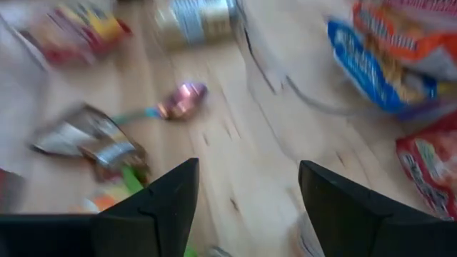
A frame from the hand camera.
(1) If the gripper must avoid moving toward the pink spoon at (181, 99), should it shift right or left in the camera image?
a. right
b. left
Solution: a. right
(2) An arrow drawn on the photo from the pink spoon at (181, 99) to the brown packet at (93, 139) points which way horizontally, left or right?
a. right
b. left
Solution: b. left
